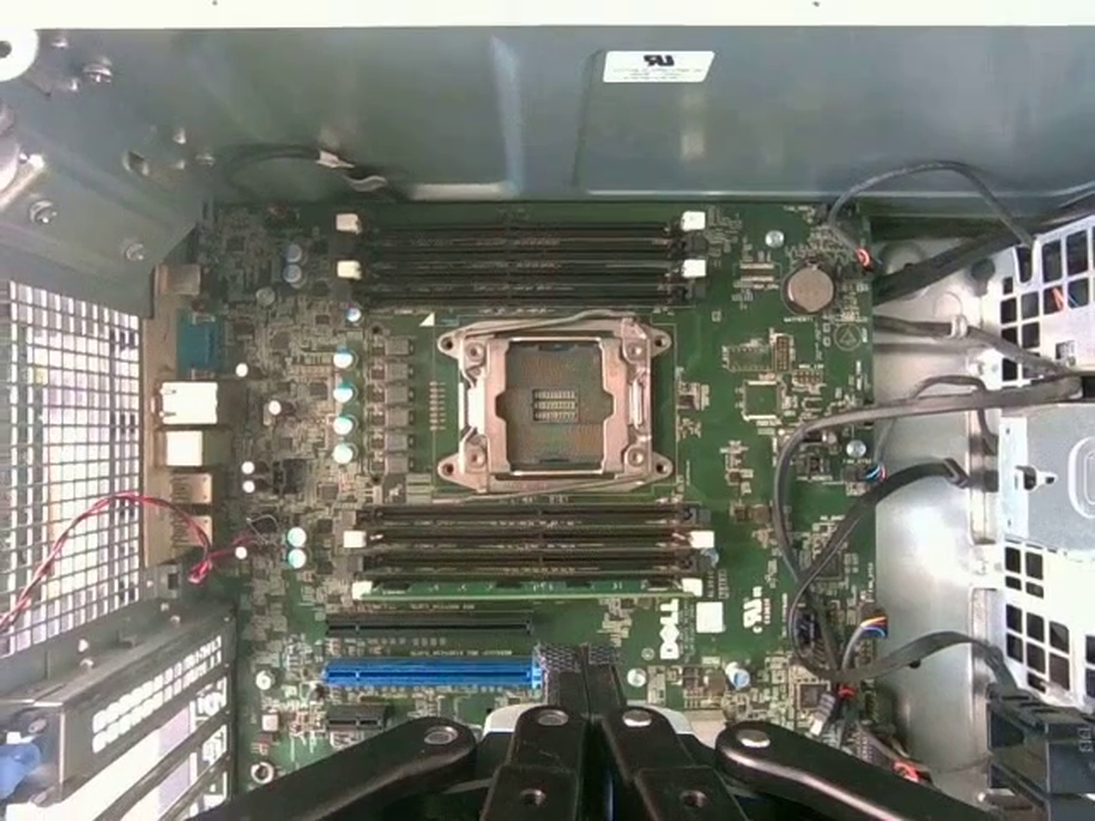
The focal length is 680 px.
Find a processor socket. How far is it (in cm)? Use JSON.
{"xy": [553, 389], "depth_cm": 29.8}
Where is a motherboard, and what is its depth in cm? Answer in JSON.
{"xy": [503, 419], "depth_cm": 29.7}
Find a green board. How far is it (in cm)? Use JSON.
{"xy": [750, 368], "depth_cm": 30.1}
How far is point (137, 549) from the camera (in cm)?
26.1
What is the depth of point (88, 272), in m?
0.225
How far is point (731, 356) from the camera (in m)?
0.302
